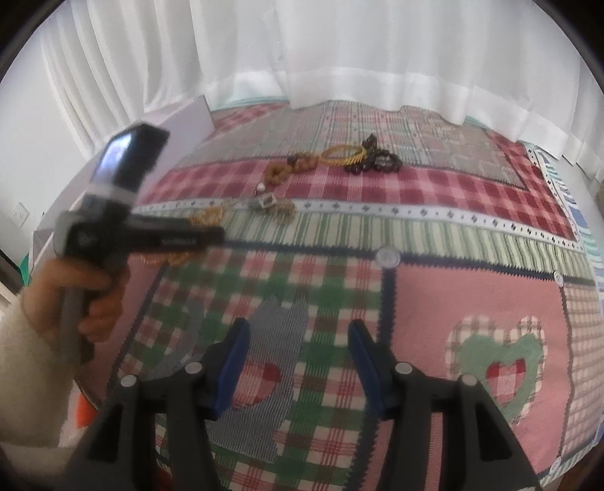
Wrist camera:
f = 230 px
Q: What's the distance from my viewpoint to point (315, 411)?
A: 14.2 cm
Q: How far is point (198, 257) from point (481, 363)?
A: 29.6 cm
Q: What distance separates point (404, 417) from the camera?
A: 5.2 cm
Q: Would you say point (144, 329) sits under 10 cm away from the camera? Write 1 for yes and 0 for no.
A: 0
